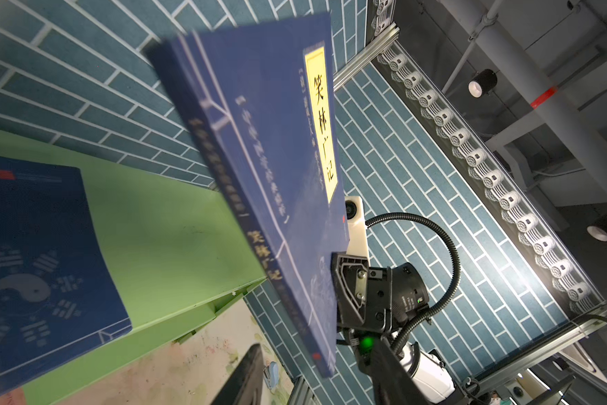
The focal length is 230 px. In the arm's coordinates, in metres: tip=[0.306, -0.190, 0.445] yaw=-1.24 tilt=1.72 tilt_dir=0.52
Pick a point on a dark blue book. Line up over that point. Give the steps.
Dark blue book: at (61, 312)
Where the gripper would land: below the image
Gap right in the image ≈ -0.087 m
Gap up in the image ≈ 0.049 m
Image right, in the arm's axes = (cos(yaw), sin(yaw)) = (cos(-1.24), sin(-1.24)) = (0.325, -0.946)
Image up, in the arm's axes = (-sin(yaw), cos(yaw)) = (0.946, 0.325)
Move = gap right × image right + gap up × image up = -0.087 × (0.325, -0.946) + 0.049 × (0.946, 0.325) = (0.018, 0.098) m
Goal = tip + move = (0.306, -0.190) + (0.018, 0.098) = (0.324, -0.092) m
Distance to move = √(0.018² + 0.098²) = 0.100 m
Lined up to begin with (within 0.02 m)? 0.100 ≥ 0.02, so no
